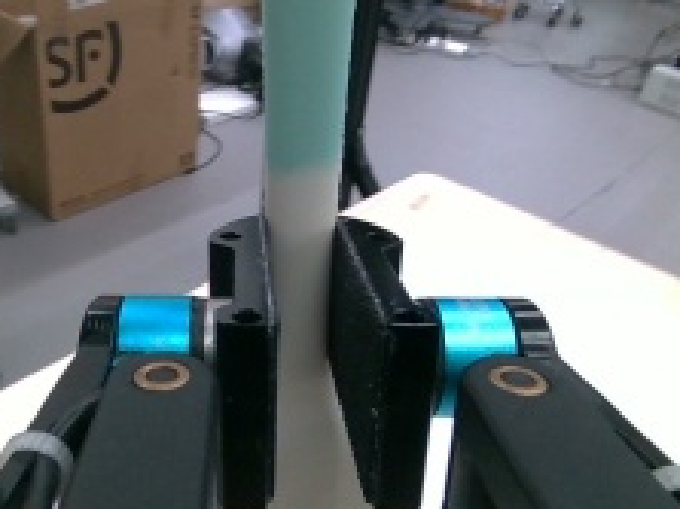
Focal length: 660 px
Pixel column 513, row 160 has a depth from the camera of 246 centimeters.
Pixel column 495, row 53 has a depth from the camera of 353 centimeters.
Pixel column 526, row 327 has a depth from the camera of 8 centimeters.
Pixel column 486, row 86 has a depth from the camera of 310 centimeters.
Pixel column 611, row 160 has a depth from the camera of 256 centimeters.
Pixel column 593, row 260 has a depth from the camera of 69 centimeters.
